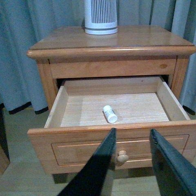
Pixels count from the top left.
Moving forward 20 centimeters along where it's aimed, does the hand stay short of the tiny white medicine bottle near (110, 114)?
yes

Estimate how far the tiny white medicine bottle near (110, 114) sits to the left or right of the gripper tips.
It's 0.030 meters to the left.

